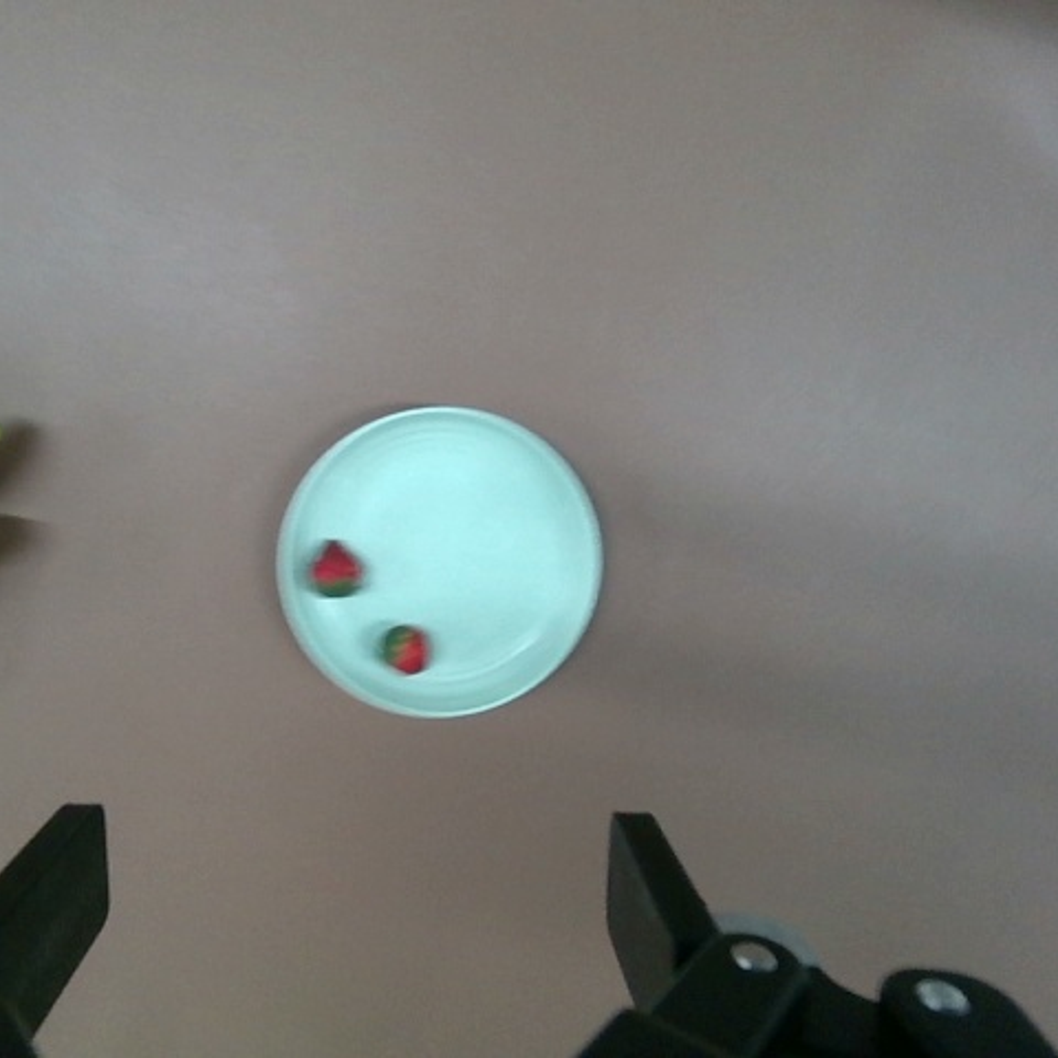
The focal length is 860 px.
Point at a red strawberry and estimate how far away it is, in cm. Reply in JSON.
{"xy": [333, 567], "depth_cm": 53.7}
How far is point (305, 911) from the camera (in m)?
0.609
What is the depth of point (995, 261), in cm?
52.7
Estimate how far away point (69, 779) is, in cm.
59.0
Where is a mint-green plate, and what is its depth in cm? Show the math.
Pixel: (466, 519)
Endpoints: (278, 563), (600, 563)
Size in the image = 600 - 278 = 322 px
Physical size ≈ 20.2 cm
Depth = focal length * physical size / size in the image = 860 * 20.2 / 322 = 54.0 cm
